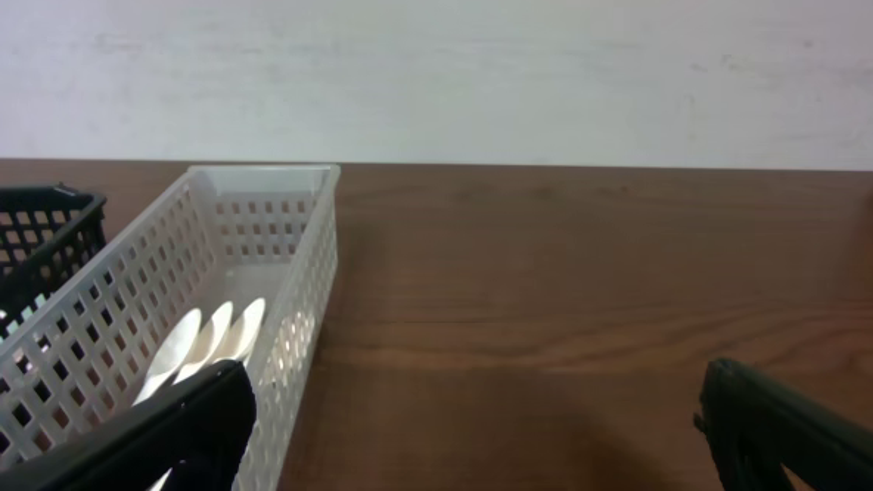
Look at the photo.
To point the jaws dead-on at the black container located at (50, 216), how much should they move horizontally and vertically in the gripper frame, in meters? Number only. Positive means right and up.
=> [-0.311, -0.070]
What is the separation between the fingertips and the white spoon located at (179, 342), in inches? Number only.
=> 11.9
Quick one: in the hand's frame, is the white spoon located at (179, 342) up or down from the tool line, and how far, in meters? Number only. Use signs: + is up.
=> -0.136
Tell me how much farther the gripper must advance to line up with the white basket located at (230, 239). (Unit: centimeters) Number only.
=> 29.1
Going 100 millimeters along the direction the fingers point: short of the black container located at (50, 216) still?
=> yes
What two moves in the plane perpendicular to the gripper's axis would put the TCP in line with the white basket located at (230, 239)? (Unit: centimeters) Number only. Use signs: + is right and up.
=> [-20.4, -11.0]
